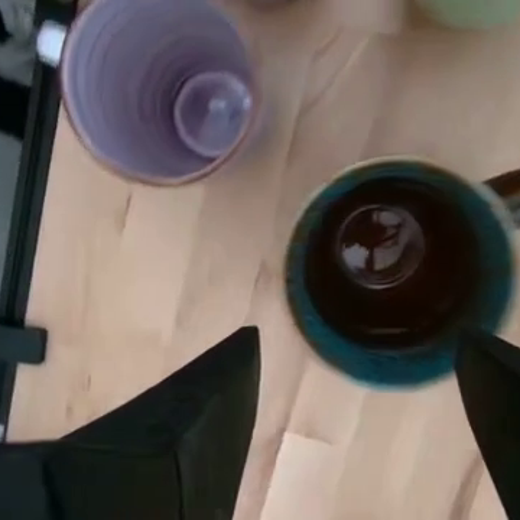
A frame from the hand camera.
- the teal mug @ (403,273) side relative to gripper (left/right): right
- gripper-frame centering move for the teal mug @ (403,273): right: 4.4 cm and down: 5.7 cm
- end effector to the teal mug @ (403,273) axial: 18.2 cm
